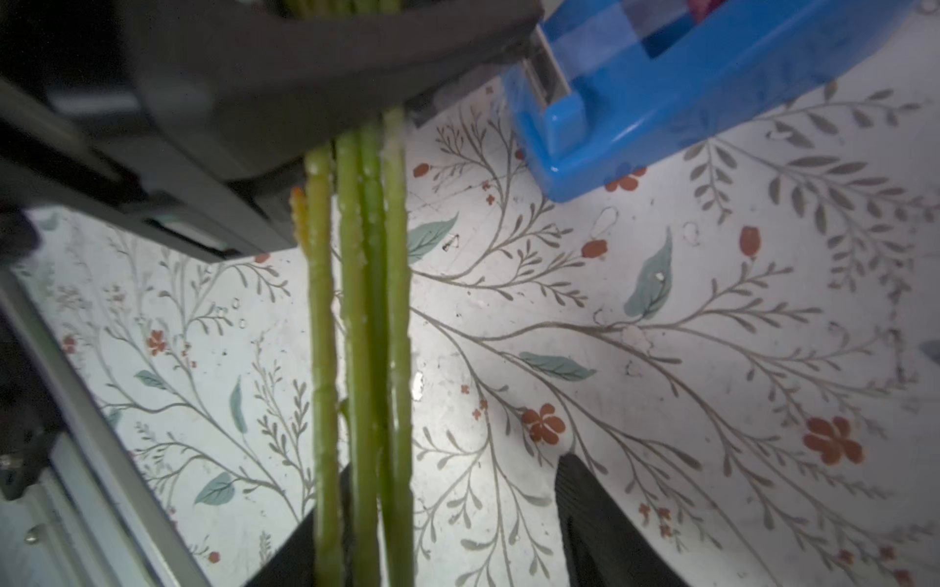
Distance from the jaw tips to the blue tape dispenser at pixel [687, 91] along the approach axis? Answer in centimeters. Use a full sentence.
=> To be level with the blue tape dispenser at pixel [687, 91], the gripper must still advance 4.1 centimeters.
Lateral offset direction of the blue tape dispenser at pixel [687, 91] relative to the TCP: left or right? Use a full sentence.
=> Measured against the claw, the blue tape dispenser at pixel [687, 91] lies right.
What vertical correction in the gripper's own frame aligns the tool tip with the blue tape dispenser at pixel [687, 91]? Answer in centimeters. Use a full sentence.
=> The gripper's vertical error to the blue tape dispenser at pixel [687, 91], expressed in its own frame, is 9.2 centimeters up.
